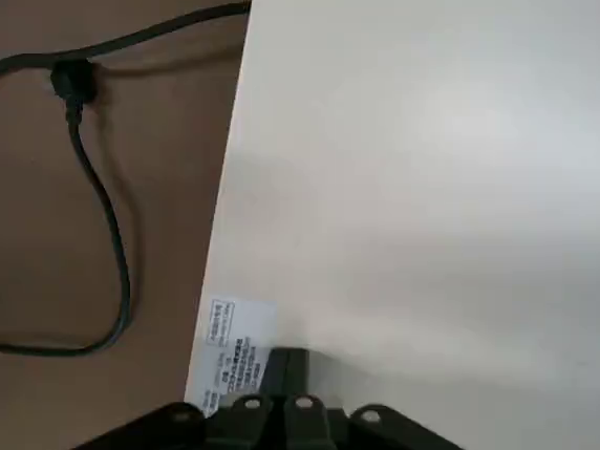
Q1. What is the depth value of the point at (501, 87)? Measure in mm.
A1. Roughly 129 mm from the viewpoint.

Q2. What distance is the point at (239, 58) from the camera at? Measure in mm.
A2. The depth is 320 mm.

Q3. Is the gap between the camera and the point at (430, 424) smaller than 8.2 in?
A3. yep

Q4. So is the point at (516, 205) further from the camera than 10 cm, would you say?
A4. yep

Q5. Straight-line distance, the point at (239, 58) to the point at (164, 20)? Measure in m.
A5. They're about 0.063 m apart.

